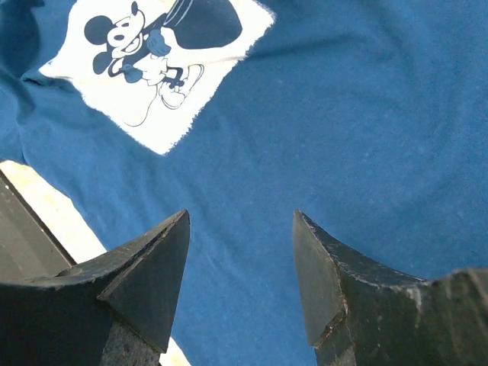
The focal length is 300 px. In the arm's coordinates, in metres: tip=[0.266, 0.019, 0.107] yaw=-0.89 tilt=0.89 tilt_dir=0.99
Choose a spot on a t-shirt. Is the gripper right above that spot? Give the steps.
T-shirt: at (236, 112)
Spot straight below the gripper: (287, 200)
Offset right in the image: about -0.042 m
Offset up in the image: about 0.072 m
Image right, in the arm's axes = (cos(yaw), sin(yaw)) = (cos(-0.89), sin(-0.89)) = (0.629, -0.777)
Image up, in the arm's axes = (-sin(yaw), cos(yaw)) = (0.777, 0.629)
Move = offset right * image right + offset up * image up = -0.042 * (0.629, -0.777) + 0.072 * (0.777, 0.629) = (0.030, 0.078) m
New position = tip + move = (0.266, 0.019) + (0.030, 0.078) = (0.296, 0.097) m
Distance to move = sqrt(0.030^2 + 0.078^2) = 0.084 m
Lined up (within 0.02 m)? 0.084 >= 0.02, so no
